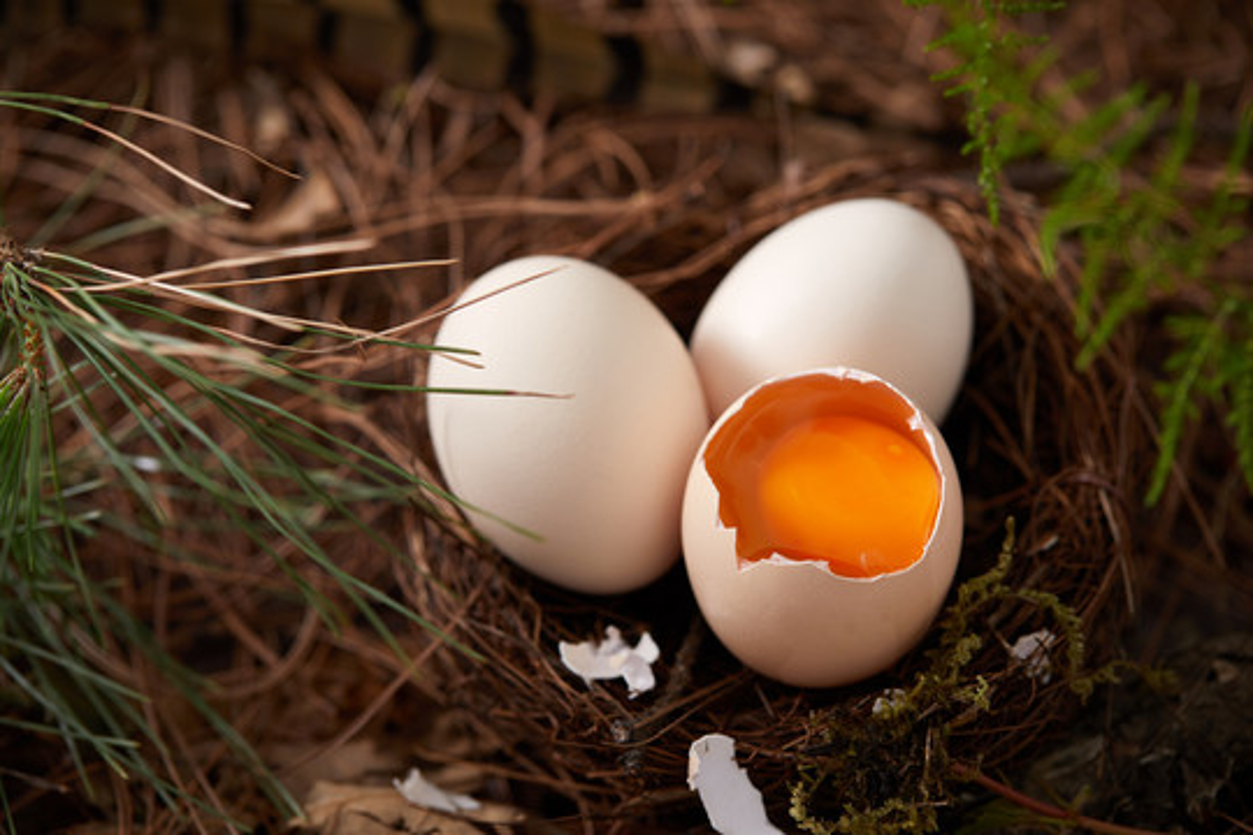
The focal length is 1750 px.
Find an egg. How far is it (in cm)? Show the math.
Pixel: (567, 420)
Edges: (518, 260), (618, 590)
Span in pixels = sqrt((618 - 518)^2 + (590 - 260)^2) = 345 px
Actual span: about 5.2 cm
Depth = focal length * actual span / span in pixels = 1750 * 5.2 / 345 = 26.4 cm
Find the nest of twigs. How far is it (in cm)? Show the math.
Pixel: (1005, 472)
Edges: (511, 750), (1131, 367)
Span in pixels = sqrt((1131 - 511)^2 + (750 - 367)^2) = 729 px
Actual span: about 11.5 cm
Depth = focal length * actual span / span in pixels = 1750 * 11.5 / 729 = 27.6 cm
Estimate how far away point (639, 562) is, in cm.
27.1
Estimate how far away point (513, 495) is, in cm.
26.2
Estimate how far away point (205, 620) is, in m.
0.320
